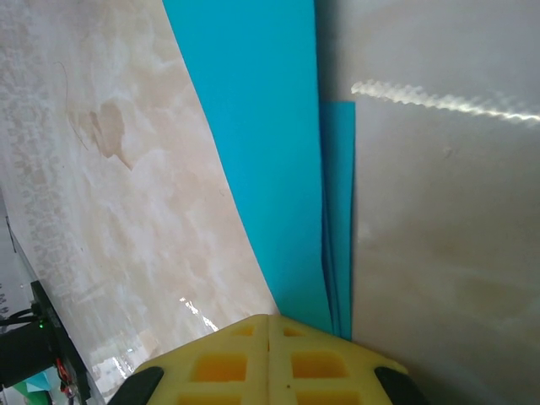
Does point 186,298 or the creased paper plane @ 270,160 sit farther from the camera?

point 186,298

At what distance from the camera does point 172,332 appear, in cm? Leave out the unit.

14.4

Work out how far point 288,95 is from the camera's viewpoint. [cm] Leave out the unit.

6.8

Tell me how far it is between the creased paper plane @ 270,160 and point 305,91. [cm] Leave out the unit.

1.8

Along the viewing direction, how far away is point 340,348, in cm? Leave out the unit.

7.1

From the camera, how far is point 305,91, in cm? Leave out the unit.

6.5

